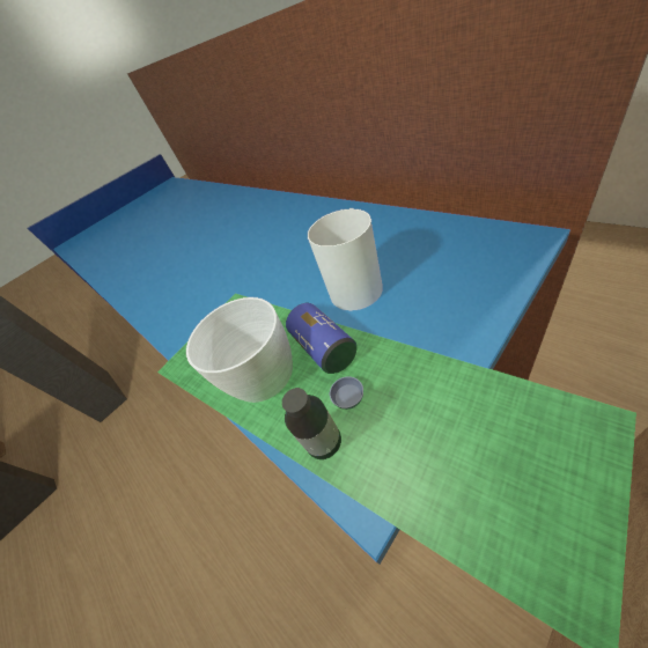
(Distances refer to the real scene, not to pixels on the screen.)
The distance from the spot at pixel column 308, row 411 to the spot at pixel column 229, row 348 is 9.9 inches.
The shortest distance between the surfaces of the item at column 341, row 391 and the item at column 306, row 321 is 0.6 inches.
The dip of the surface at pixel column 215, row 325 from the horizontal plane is 88°.
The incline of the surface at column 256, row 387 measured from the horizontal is 82°.
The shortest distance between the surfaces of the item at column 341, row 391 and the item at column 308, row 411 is 0.8 inches.
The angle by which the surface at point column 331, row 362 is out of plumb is 1°.
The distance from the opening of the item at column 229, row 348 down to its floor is 4.2 inches.
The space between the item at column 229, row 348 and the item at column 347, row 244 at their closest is 4.5 inches.
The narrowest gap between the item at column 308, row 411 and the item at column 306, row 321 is 2.7 inches.
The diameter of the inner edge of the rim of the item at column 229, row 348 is 5.3 inches.
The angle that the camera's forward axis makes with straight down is 45°.
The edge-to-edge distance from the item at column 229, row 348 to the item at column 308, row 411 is 2.9 inches.
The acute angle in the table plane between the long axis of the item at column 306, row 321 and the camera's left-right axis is 56°.
